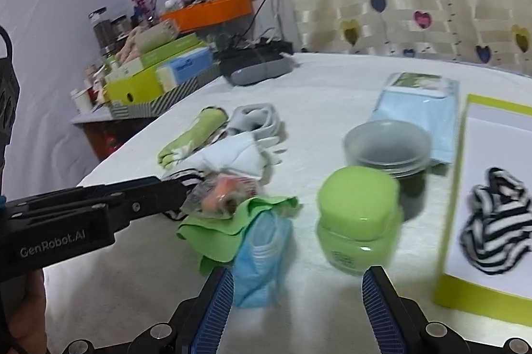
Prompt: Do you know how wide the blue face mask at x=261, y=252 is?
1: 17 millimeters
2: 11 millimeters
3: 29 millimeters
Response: 3

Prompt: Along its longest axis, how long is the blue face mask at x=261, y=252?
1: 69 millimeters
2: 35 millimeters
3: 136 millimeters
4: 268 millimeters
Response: 1

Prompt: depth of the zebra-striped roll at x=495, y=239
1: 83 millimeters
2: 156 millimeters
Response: 2

